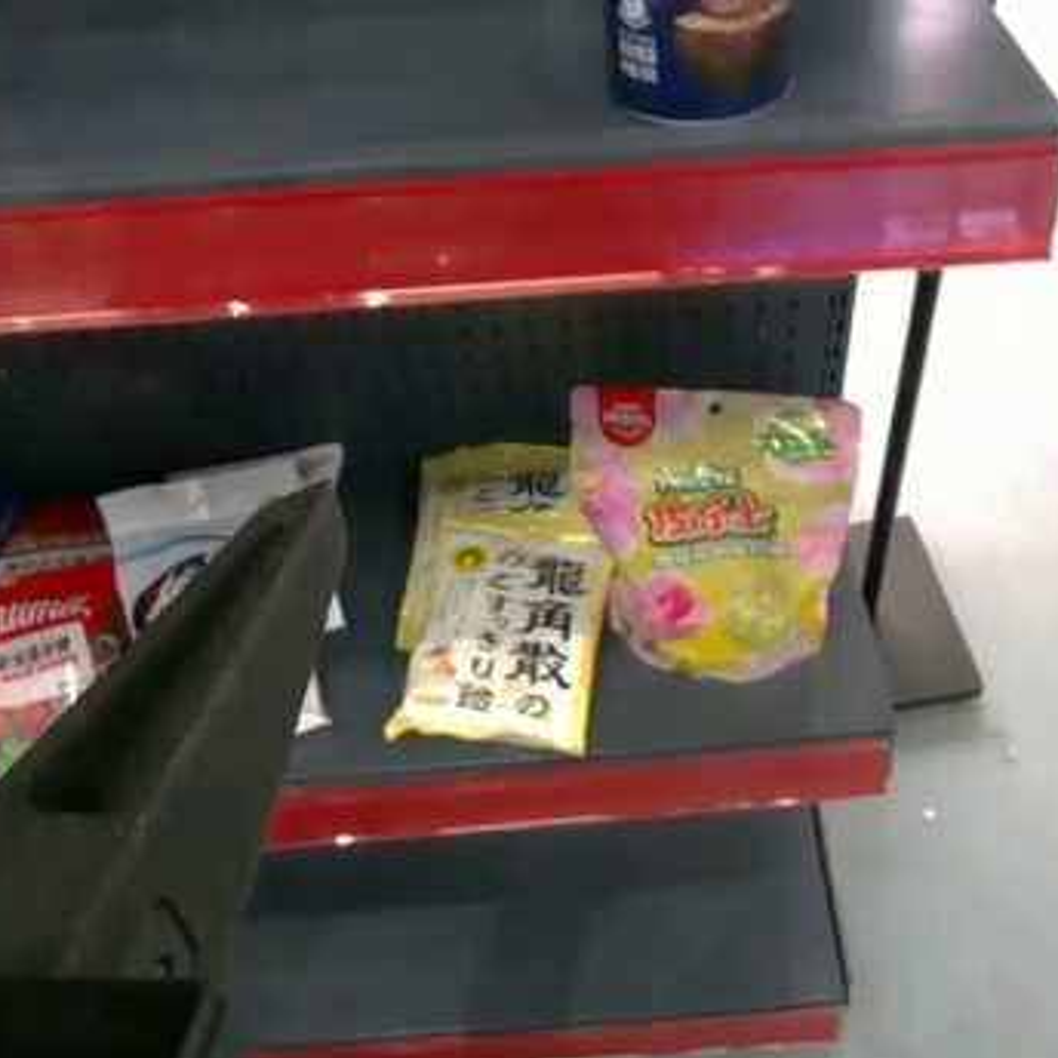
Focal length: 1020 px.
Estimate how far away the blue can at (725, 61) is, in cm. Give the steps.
Physical span ≈ 5.9 cm
Opposite edges: (613, 61), (788, 61)
Apparent span = 788 − 613 = 175 px
Depth = focal length × physical span / apparent span = 1020 × 5.9 / 175 = 34.4 cm
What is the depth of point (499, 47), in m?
0.393
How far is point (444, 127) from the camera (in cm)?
34.6
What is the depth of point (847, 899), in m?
1.138
